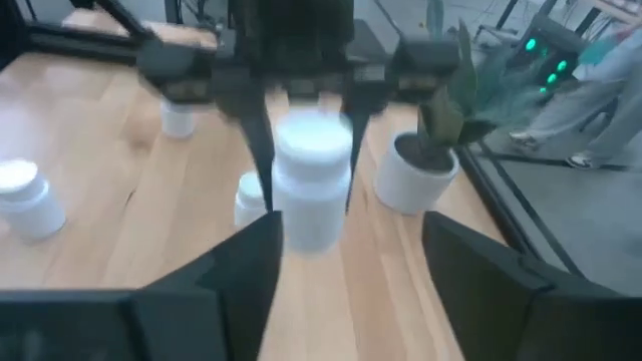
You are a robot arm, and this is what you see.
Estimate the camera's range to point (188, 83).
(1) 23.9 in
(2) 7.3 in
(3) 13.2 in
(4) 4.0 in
(2) 7.3 in
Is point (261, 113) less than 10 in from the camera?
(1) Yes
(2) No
(1) Yes
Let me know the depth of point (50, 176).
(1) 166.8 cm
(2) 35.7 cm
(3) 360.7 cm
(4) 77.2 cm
(2) 35.7 cm
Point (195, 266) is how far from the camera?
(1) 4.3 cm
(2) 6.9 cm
(2) 6.9 cm
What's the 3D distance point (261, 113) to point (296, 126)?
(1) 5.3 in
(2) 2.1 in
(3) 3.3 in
(2) 2.1 in
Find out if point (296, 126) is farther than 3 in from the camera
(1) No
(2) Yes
(2) Yes
